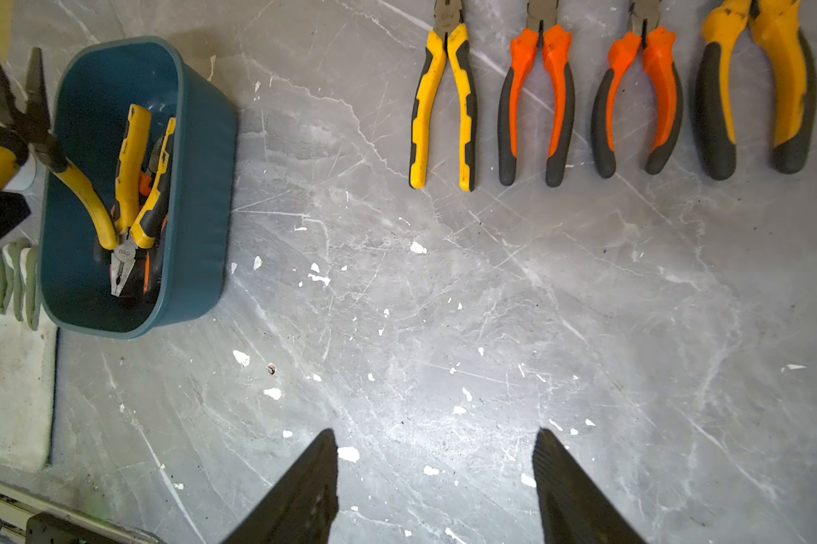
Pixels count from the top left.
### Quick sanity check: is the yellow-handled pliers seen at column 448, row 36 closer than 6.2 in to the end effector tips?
no

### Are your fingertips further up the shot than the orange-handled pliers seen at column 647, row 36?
no

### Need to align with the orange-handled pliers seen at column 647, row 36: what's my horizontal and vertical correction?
right: 5.8 in; up: 5.0 in

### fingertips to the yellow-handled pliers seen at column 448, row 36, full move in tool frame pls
right: 0.5 in; up: 5.3 in; forward: 9.4 in

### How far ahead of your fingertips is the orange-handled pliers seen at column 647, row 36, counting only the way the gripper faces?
7.7 in

